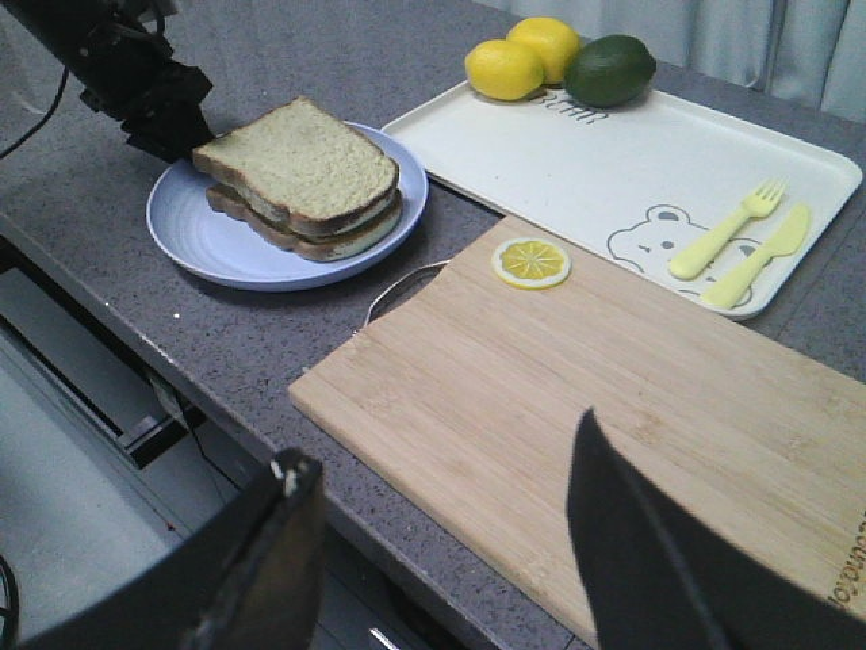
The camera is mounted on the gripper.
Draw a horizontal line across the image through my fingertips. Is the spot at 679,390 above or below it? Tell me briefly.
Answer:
In the image, the spot at 679,390 is above the fingertips.
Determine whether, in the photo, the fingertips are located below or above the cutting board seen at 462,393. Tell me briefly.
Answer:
In the photo, the fingertips are below the cutting board seen at 462,393.
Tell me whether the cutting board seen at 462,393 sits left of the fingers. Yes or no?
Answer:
no
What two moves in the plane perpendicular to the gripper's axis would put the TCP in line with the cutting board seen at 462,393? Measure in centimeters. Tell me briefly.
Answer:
Go 1.6 cm to the right and 12.3 cm down.
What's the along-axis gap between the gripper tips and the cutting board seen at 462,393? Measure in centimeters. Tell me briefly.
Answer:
27.2 cm along the approach axis.
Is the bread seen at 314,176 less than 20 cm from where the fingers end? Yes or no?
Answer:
no
